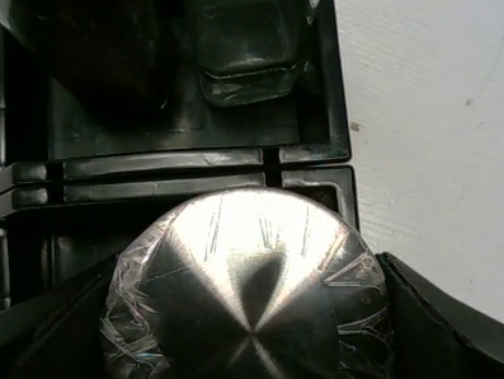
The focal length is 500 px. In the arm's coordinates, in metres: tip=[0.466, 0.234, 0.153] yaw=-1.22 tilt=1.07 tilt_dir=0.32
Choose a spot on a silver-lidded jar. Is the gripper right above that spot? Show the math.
Silver-lidded jar: at (245, 341)
Where the gripper would land: (255, 263)
Offset right in the image ≈ -0.003 m
Offset up in the image ≈ -0.020 m
Image right, in the arm's axes = (cos(yaw), sin(yaw)) = (cos(-1.22), sin(-1.22)) = (0.344, -0.939)
Image up, in the arm's axes = (-sin(yaw), cos(yaw)) = (0.939, 0.344)
Move = offset right × image right + offset up × image up = -0.003 × (0.344, -0.939) + (-0.020) × (0.939, 0.344) = (-0.020, -0.004) m
Target = tip + move = (0.466, 0.234) + (-0.020, -0.004) = (0.446, 0.230) m
Length of the move = √((-0.020)² + (-0.004)²) = 0.02040 m
Lined up (within 0.02 m)? 0.02040 ≥ 0.02, so no
